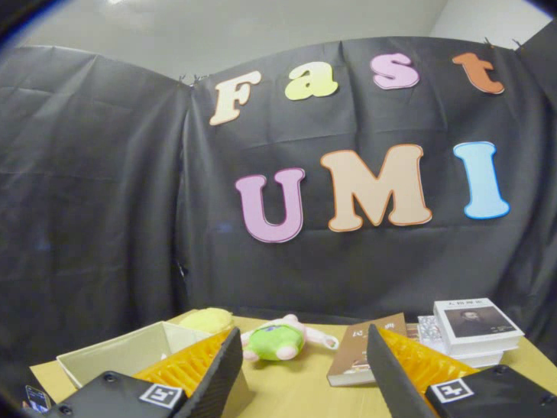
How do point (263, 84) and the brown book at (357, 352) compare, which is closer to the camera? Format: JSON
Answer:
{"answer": "brown book at (357, 352)"}
